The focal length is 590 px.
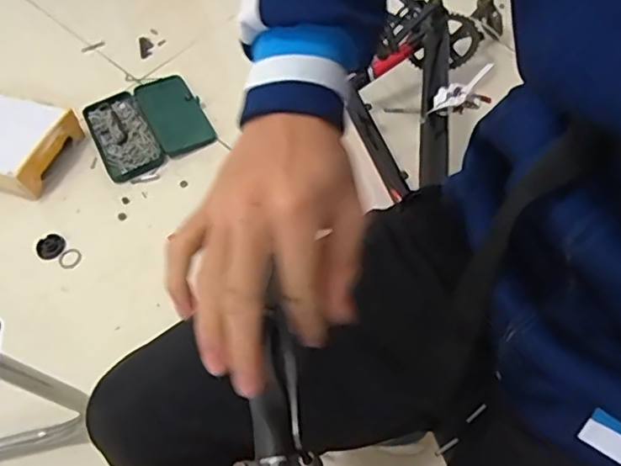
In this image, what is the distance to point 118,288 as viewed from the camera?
111.6 centimetres

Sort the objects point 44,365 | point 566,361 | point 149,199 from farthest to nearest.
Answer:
1. point 149,199
2. point 44,365
3. point 566,361

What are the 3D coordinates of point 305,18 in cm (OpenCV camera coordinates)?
(-0.3, -12.4, 34.0)

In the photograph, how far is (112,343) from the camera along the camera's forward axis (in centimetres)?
107.7

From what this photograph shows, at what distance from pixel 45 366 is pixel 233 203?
91.2 cm

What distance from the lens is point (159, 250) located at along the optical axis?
3.767ft

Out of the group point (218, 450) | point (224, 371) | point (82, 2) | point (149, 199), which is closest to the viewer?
point (224, 371)

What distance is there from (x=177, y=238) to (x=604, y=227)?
23.9cm

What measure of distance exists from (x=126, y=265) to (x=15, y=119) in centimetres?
45.0

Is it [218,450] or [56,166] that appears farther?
[56,166]

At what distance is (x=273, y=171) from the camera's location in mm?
303

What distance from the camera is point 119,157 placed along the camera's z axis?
1272 mm

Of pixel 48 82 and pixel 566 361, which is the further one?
pixel 48 82

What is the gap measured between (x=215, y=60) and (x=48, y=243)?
1.877 feet

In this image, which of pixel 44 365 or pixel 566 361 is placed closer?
pixel 566 361

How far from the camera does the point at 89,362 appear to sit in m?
1.058

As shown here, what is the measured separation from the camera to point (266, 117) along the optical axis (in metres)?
0.335

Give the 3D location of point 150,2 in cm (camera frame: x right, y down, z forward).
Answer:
(-43.9, -63.1, 161.1)

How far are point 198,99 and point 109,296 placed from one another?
495 millimetres

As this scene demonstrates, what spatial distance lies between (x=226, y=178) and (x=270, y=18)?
3.94 inches

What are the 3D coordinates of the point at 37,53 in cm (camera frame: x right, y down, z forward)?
(-70.4, -46.3, 151.4)

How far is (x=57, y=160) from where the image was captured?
1.250 metres

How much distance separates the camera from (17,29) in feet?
5.224
